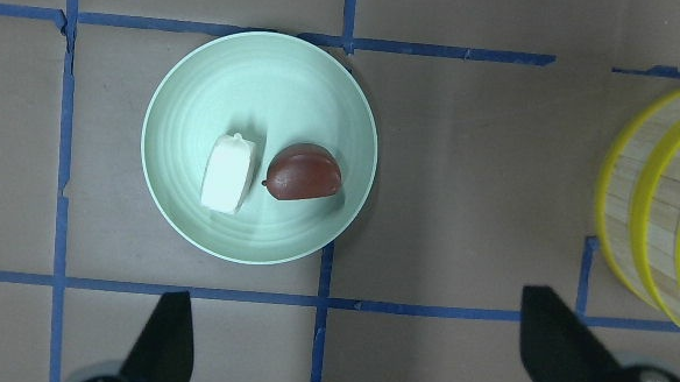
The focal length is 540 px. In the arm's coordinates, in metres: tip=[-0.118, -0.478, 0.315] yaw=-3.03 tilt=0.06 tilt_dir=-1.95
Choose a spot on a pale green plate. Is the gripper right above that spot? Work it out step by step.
Pale green plate: pixel (269, 86)
Where the gripper would land: (318, 160)
Offset right in the image ≈ -0.041 m
Offset up in the image ≈ 0.062 m
Image right, in the arm's axes = (cos(yaw), sin(yaw)) = (cos(-3.03), sin(-3.03)) = (-0.994, -0.111)
Image up, in the arm's axes = (-sin(yaw), cos(yaw)) = (0.111, -0.994)
Move = offset right · image right + offset up · image up = -0.041 · (-0.994, -0.111) + 0.062 · (0.111, -0.994) = (0.048, -0.057) m
Target = tip + move = (-0.118, -0.478) + (0.048, -0.057) = (-0.070, -0.535) m
Length of the move = √(0.048² + (-0.057)²) = 0.075 m
Lined up (within 0.02 m)? 0.075 ≥ 0.02, so no
